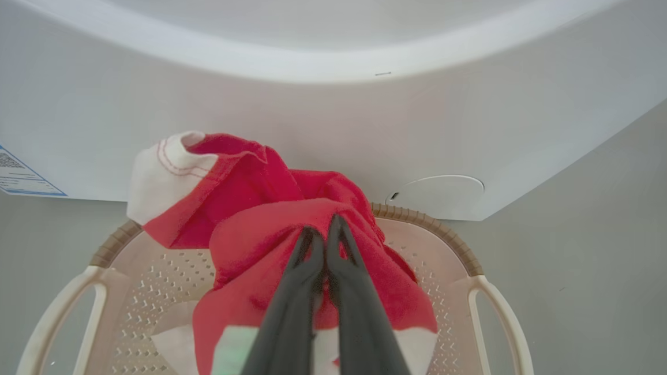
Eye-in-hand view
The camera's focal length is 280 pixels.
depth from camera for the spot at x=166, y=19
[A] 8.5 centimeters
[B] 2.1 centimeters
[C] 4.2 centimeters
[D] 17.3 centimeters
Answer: D
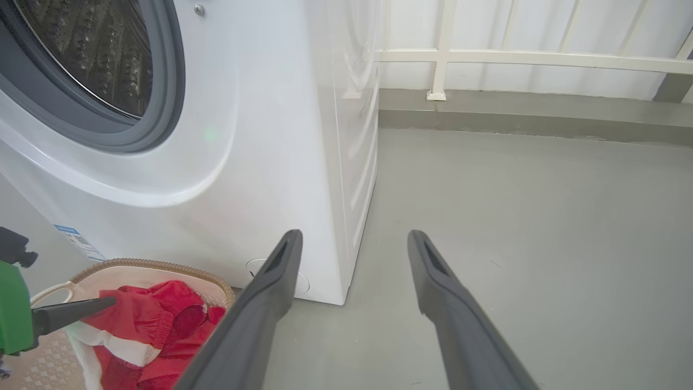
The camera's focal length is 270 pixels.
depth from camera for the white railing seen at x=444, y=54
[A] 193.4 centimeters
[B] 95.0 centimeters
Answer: B
